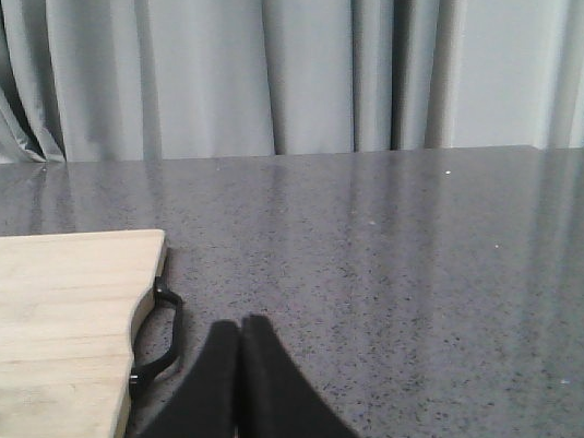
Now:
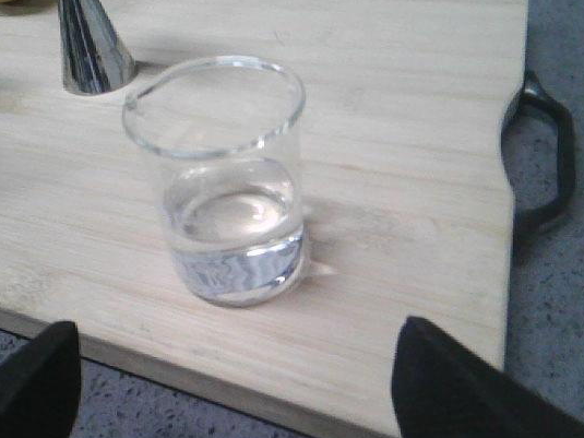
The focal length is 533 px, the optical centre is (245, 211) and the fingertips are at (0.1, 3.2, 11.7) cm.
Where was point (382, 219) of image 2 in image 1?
[34, 392]
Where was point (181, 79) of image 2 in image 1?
out of view
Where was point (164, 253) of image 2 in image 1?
out of view
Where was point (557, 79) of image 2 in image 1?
[186, 280]
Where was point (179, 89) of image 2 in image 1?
out of view
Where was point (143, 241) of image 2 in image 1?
out of view
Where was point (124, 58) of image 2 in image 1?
out of view
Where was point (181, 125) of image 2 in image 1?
out of view
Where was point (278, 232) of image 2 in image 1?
out of view
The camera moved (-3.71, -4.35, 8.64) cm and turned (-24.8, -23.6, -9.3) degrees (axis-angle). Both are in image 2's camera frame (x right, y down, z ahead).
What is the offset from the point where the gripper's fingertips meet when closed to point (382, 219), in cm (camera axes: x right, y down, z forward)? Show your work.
Same point in image 1: (34, 392)
Lens distortion: small
Corrected for the turn = (34, 392) rotated by (24.8, 23.6, 9.3) degrees = (264, 133)
Parallax in x = 264 - 382 = -118 px
Pixels from centre = 264 - 245 = 19 px
Depth = (focal length × move right - pixels from centre × move ahead) / parallax = (533 × (-3.71) - 19 × 8.64) / (-118) = (-1977.43 - 164.16) / (-118) = -2141.59 / (-118) = 18.1 cm
Right of the camera = (x - centre x) × depth / focal length = (382 - 245) × 18.1 / 533 = 4.7 cm
Down from the camera = (y - centre y) × depth / focal length = (219 - 211) × 18.1 / 533 = 0.3 cm
From the fingertips = (right, down, depth) - fingertips = (4.7, 0.3, 18.1) - (0.1, 3.2, 11.7) = (4.6, -2.9, 6.4) cm
If I closed now, would that point be between the fingertips? no
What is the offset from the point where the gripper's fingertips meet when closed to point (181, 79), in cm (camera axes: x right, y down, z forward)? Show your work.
Same point in image 1: out of view, so can't triangulate
Estimated depth ≈ 15.1 cm
Right of the camera = (x - centre x) × depth / focal length = (181 - 245) × 15.1 / 533 = -1.8 cm
Down from the camera = (y - centre y) × depth / focal length = (79 - 211) × 15.1 / 533 = -3.7 cm
From the fingertips = (right, down, depth) - fingertips = (-1.8, -3.7, 15.1) - (0.1, 3.2, 11.7) = (-1.9, -6.9, 3.4) cm
If I closed now, would that point be between the fingertips? no
